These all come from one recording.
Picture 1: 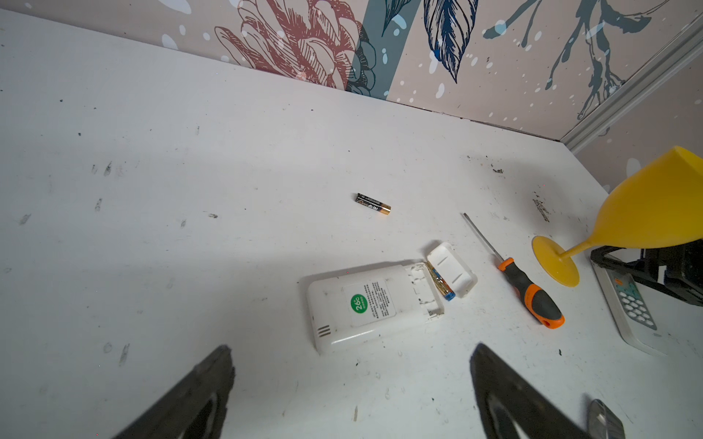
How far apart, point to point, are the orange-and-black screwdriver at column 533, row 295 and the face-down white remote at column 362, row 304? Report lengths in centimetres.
20.9
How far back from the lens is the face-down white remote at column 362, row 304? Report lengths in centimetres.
20.8
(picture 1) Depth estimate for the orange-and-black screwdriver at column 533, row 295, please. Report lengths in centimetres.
27.8
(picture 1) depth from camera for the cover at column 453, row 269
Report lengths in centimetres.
28.2
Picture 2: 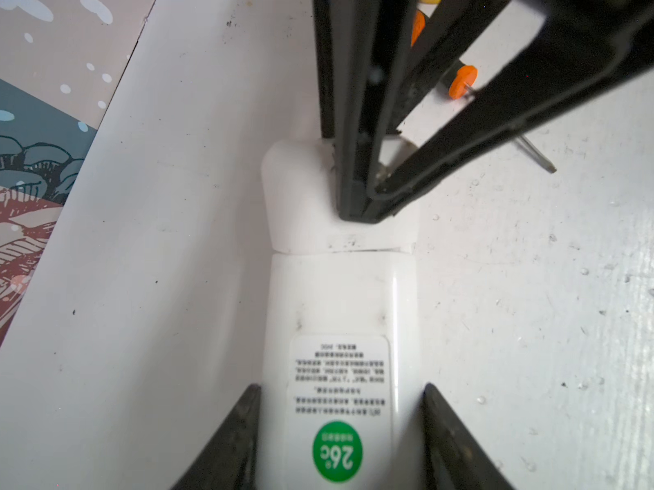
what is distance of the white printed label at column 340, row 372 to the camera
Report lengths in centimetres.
8.6
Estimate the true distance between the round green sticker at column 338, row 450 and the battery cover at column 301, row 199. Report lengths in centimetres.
7.4
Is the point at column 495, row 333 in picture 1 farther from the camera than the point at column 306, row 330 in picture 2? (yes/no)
yes
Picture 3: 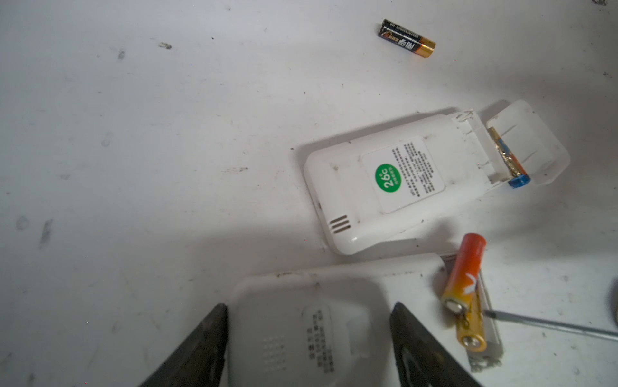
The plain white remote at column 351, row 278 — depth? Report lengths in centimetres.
10.2
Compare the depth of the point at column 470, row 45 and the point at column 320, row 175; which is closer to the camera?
point at column 320, row 175
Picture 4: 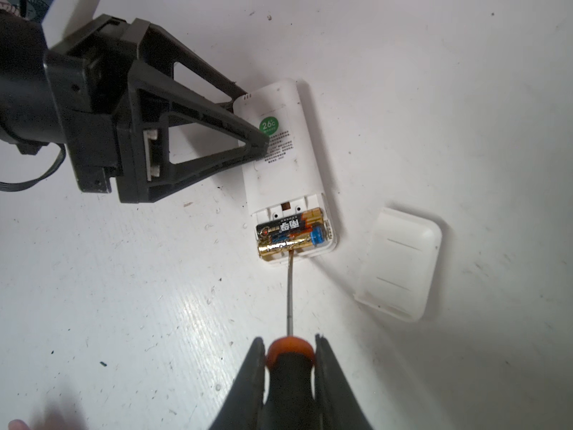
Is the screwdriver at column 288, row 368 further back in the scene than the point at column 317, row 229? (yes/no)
no
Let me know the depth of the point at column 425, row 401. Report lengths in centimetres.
12.4
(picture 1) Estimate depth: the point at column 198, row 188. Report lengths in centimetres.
23.8
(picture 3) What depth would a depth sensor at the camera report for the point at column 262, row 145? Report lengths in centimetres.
12.4
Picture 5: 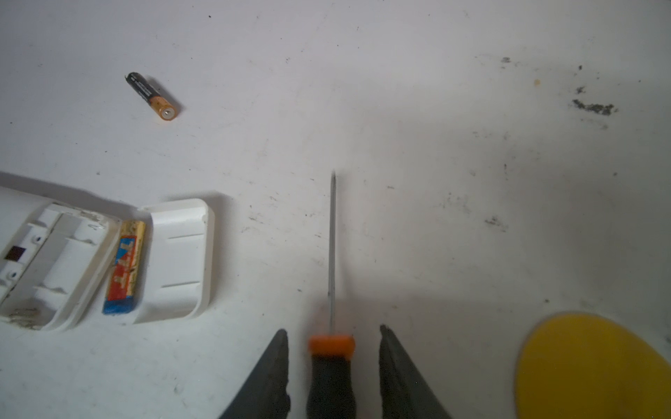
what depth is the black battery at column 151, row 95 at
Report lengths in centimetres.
15.2
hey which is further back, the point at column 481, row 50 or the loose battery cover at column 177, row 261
point at column 481, row 50
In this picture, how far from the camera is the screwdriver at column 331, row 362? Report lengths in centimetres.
8.9
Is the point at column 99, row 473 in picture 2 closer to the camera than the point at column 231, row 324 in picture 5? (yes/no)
no
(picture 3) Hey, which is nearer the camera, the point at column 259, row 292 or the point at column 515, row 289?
point at column 259, row 292
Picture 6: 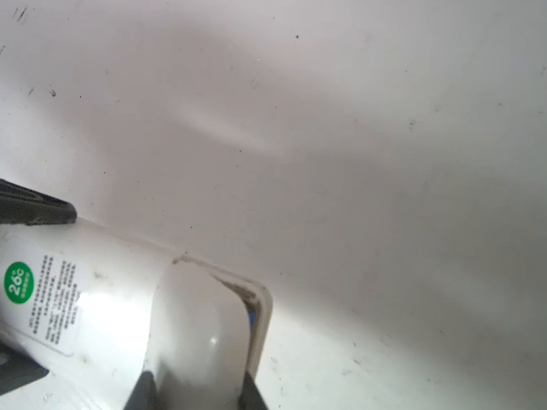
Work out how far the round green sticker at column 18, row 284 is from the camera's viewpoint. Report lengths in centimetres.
10.5
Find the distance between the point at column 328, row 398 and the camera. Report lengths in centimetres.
17.0
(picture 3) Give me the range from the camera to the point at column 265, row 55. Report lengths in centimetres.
14.1
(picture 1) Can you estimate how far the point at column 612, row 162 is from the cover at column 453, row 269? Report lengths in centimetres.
65.3
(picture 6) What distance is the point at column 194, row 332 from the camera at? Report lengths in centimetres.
8.0
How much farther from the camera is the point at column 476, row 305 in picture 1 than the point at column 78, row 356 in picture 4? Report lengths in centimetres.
8.2
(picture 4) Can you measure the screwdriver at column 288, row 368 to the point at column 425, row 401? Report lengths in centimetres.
9.8
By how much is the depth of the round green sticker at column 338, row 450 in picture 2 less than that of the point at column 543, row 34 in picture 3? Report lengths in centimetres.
13.0
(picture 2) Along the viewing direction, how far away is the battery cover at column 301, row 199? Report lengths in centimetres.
9.9
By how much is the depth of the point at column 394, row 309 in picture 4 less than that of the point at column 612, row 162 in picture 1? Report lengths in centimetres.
47.4
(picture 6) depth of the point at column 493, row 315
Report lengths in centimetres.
17.6
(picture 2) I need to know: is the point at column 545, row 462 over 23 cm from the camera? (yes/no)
no
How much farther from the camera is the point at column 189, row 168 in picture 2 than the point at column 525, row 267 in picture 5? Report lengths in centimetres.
12.6
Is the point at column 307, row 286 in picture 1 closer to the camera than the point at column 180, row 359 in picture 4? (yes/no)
no
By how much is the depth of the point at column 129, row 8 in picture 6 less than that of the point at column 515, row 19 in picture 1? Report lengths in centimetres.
20.1
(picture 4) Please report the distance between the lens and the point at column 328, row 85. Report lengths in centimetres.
19.5
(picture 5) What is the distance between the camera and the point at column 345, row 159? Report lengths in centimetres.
14.3
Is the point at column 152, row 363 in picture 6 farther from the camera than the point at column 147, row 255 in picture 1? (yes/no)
no
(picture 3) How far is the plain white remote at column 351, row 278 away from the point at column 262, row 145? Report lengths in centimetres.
8.1
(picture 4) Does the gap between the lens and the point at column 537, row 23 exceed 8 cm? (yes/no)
yes
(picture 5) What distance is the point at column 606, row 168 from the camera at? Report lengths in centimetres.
14.0
